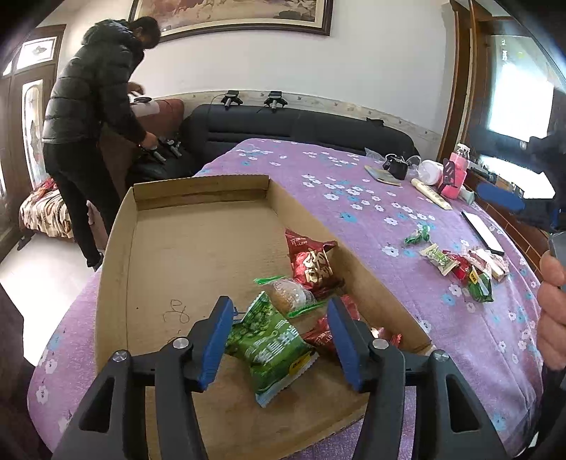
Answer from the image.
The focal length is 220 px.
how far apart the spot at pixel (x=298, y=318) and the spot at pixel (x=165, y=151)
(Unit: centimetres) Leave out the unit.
140.8
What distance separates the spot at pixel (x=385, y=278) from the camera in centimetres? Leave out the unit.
22.6
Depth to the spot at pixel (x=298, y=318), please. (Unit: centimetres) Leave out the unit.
16.0
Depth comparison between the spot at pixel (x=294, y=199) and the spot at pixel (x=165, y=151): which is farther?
spot at pixel (x=165, y=151)
